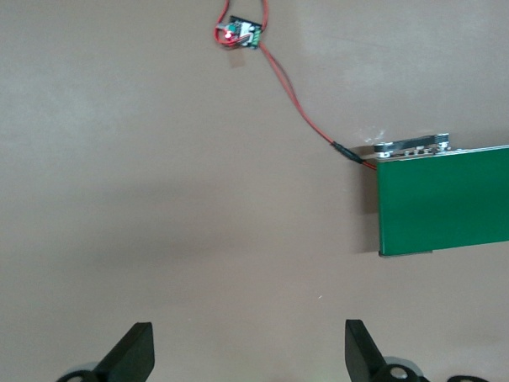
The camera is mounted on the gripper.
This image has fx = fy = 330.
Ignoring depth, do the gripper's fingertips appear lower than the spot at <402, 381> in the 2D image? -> no
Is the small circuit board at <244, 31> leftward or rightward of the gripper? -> left
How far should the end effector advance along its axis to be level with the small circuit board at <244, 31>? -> ~34.1 centimetres
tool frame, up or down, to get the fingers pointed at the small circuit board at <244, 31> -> up
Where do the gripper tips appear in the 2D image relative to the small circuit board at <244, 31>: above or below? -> below
